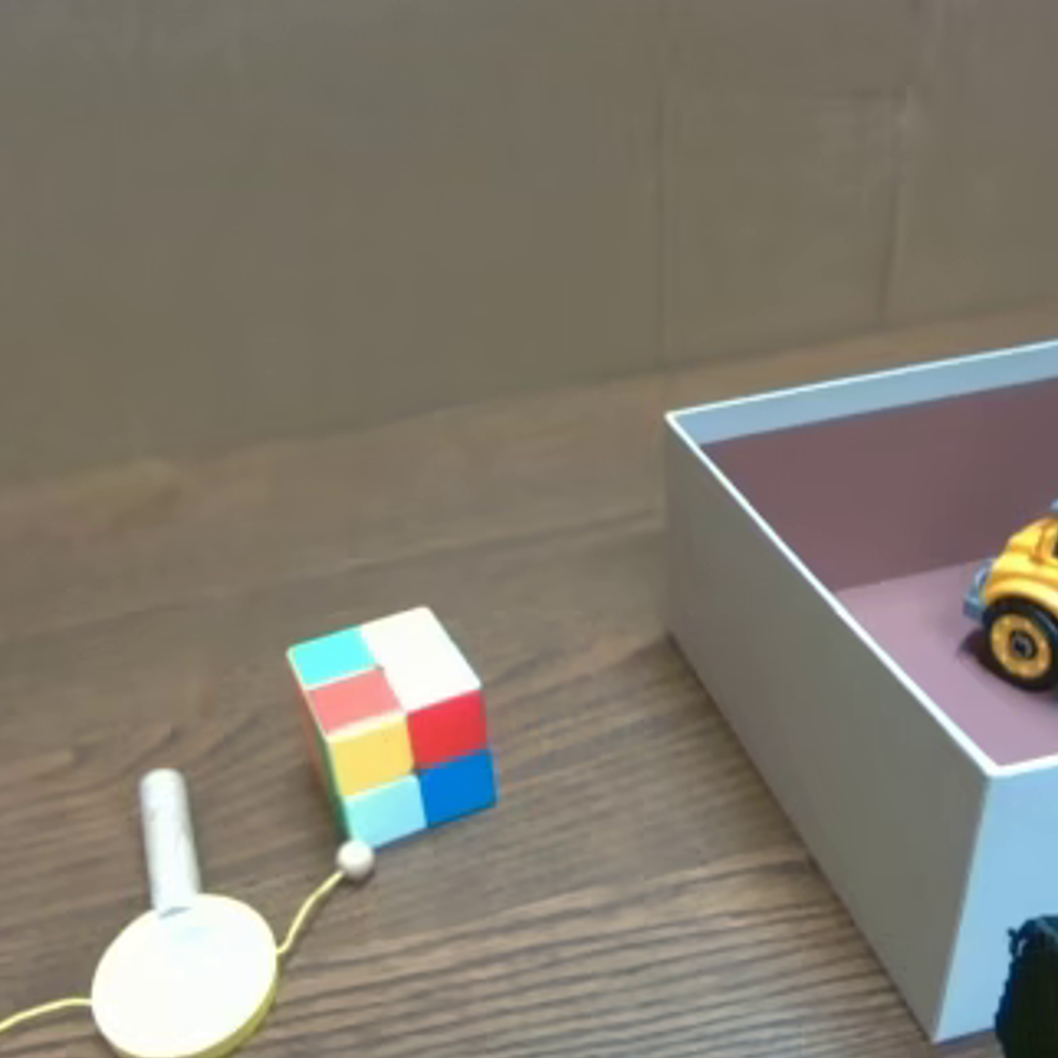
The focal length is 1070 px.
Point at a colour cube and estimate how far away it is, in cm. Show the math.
Position in the image: (389, 681)
Edges: (368, 622), (430, 827)
Size in pixels = √((430 - 368)² + (827 - 622)²) = 214 px
Actual size ≈ 6.8 cm
Depth = focal length × actual size / size in pixels = 1070 × 6.8 / 214 = 34.0 cm
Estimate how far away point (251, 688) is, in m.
0.41
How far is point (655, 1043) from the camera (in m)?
0.27
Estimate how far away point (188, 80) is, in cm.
50.6
